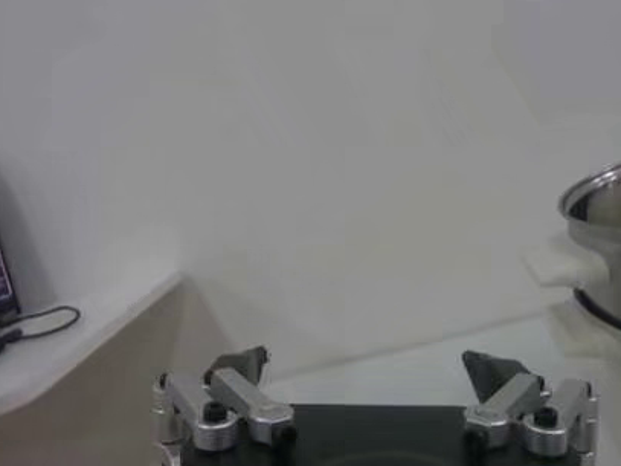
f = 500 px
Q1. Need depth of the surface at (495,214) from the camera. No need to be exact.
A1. Maybe 67 cm.

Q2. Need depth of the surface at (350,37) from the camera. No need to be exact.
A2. Maybe 66 cm.

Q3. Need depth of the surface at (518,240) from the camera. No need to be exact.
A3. Maybe 68 cm.

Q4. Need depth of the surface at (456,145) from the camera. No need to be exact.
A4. Maybe 67 cm.

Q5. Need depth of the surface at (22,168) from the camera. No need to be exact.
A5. Maybe 79 cm.

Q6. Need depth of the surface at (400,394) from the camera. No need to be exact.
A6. Maybe 62 cm.

